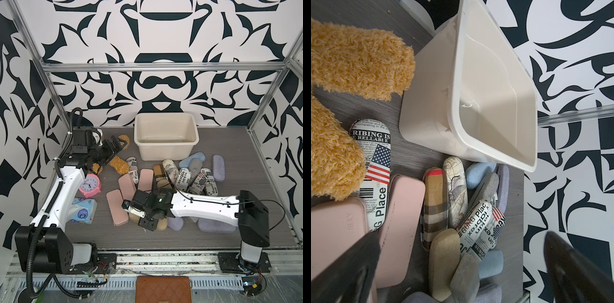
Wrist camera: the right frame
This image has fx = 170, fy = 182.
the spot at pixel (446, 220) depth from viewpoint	37.3 centimeters
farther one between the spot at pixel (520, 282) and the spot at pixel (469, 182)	The spot at pixel (520, 282)
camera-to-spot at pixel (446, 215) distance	37.4 centimeters
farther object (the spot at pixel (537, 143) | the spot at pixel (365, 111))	The spot at pixel (537, 143)
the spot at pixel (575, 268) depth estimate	7.2 centimeters
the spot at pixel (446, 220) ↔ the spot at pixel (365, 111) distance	25.8 centimeters
